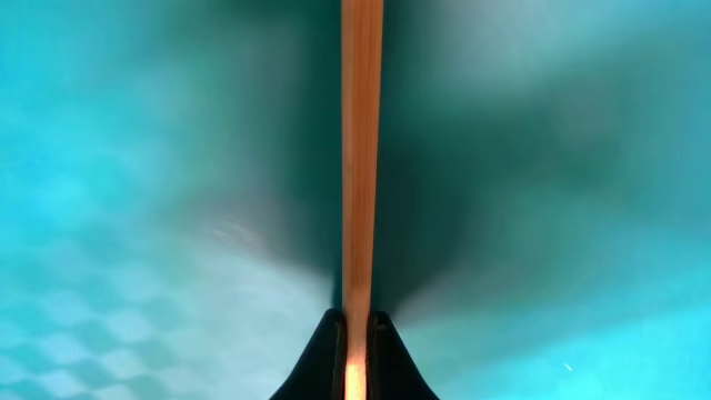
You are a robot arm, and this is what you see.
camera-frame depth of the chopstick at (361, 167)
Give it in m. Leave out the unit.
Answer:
0.076
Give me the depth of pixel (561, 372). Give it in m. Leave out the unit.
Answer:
0.110
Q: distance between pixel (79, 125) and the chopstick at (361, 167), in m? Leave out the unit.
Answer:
0.063
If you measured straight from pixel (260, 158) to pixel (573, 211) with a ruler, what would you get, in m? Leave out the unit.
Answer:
0.074
